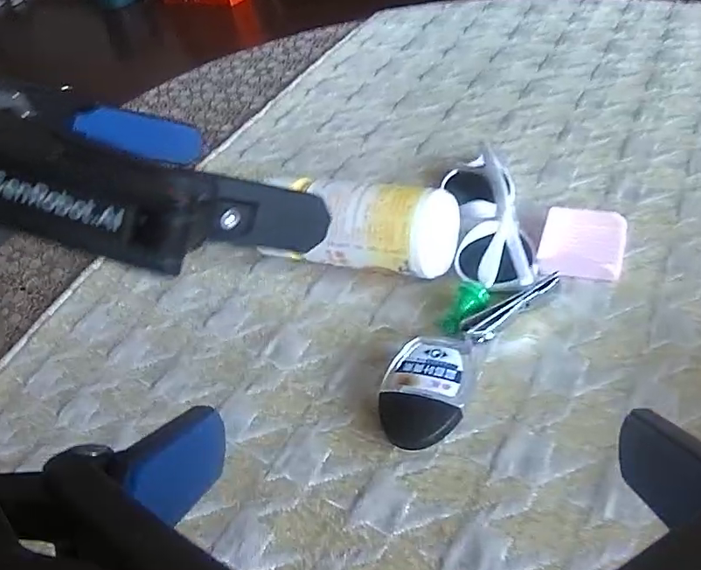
Question: How far into the scene is the bottle near (386,225), counting from the camera?
Answer: Around 314 mm

Question: The spot at (447,444) — depth?
Answer: Around 264 mm

Question: From where this photo was taken, how far away is the spot at (161,361)?
Answer: Around 340 mm

Question: distance camera the spot at (340,330)
Answer: Around 326 mm

Question: In this picture, how far from the camera is the spot at (402,458)?
Answer: Around 265 mm

Question: By how much does the camera's distance to the spot at (274,48) exceed its distance to the spot at (535,22)?
Answer: Around 95 mm

